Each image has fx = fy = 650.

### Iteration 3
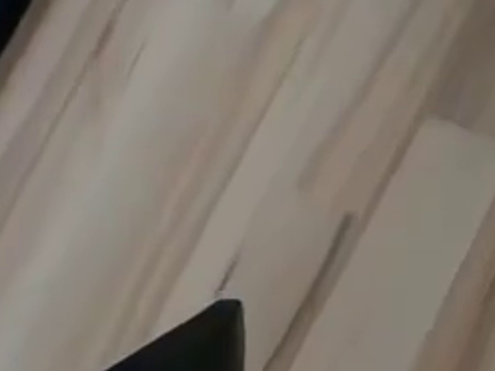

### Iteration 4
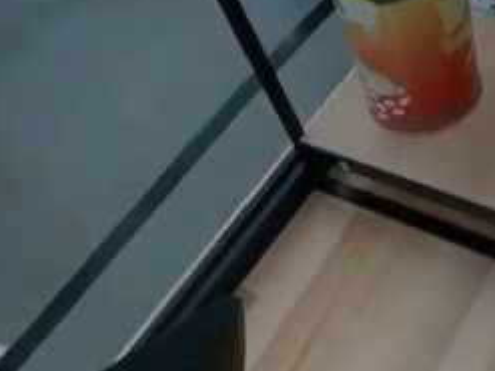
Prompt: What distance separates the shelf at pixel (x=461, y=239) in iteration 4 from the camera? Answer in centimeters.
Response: 35.1

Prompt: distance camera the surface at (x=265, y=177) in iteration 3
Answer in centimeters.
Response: 30.0

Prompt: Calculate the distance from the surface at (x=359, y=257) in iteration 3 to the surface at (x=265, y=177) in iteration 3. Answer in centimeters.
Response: 6.0

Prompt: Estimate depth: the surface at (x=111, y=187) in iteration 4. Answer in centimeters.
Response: 190.9

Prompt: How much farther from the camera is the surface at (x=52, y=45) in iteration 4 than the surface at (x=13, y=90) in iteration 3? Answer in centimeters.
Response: 214.9

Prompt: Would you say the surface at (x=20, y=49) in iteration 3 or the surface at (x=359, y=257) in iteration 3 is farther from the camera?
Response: surface at (x=20, y=49) in iteration 3

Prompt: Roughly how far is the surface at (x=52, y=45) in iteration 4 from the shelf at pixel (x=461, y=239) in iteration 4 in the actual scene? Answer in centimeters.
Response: 240.1

